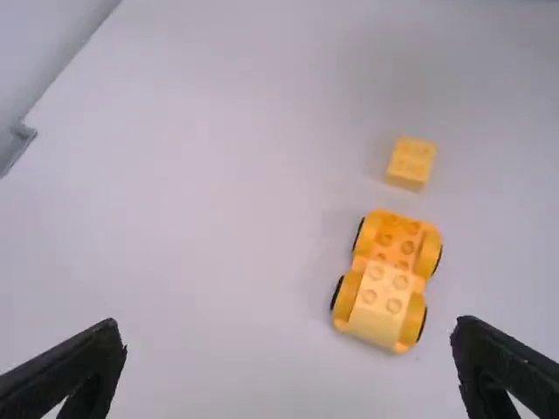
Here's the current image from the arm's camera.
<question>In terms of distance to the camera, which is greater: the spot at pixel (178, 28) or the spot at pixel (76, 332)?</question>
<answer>It's the spot at pixel (178, 28).</answer>
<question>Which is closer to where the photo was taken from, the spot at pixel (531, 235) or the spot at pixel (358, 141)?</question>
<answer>The spot at pixel (531, 235) is the nearer one.</answer>
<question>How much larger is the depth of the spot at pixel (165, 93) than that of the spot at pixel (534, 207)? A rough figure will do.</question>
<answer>Approximately 4 inches.</answer>
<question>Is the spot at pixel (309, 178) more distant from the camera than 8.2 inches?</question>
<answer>Yes.</answer>
